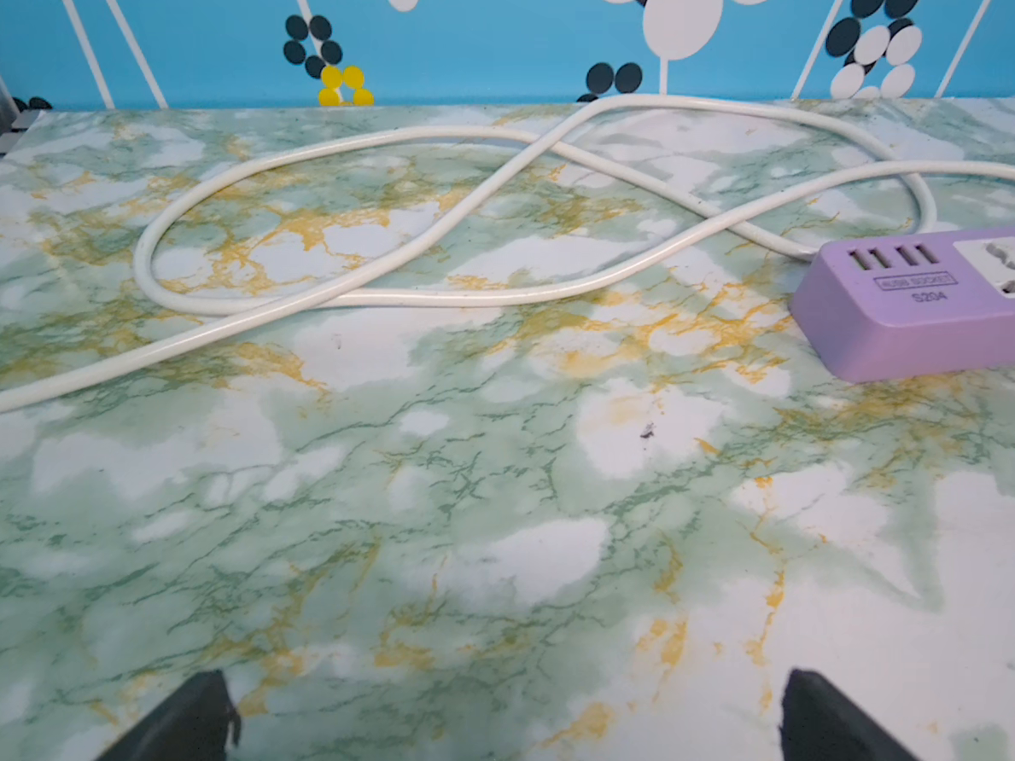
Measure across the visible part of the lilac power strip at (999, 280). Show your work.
Physical span ≈ 5.8 cm
Opposite edges: (995, 228), (1007, 363)
Span in pixels = √((1007 - 995)² + (363 - 228)²) = 136 px
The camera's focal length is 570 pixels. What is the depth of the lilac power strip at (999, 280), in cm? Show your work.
Depth = focal length × physical span / span in pixels = 570 × 5.8 / 136 = 24.3 cm
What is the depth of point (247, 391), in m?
0.228
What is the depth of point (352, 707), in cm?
16.0
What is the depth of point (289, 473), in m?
0.205
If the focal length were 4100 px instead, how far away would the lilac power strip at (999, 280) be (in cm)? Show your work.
Depth = focal length × physical span / span in pixels = 4100 × 5.8 / 136 = 174.9 cm
